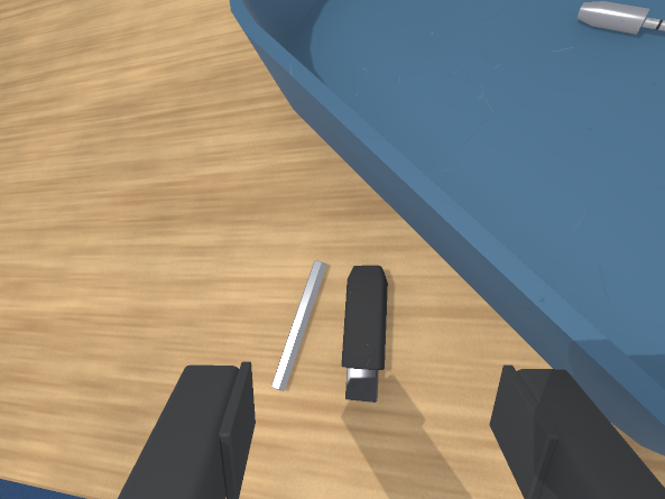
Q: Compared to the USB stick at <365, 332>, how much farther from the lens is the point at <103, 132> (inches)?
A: about 3.9 in
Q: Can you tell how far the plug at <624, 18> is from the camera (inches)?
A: about 6.4 in
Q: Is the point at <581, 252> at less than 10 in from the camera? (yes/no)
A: yes
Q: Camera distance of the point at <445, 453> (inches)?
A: about 5.6 in
